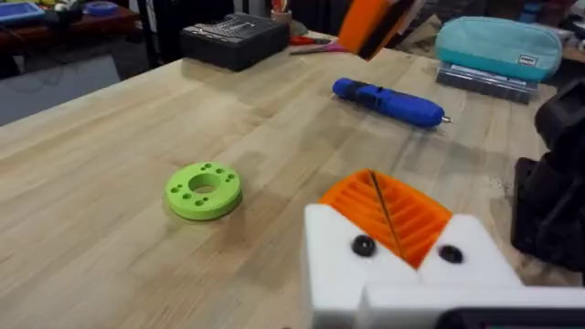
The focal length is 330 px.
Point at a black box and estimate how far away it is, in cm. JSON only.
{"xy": [232, 37], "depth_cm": 73.0}
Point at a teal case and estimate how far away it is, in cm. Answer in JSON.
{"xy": [498, 46], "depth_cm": 69.5}
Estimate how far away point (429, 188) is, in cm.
45.3
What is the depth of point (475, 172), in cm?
48.8
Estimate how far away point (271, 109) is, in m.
0.605
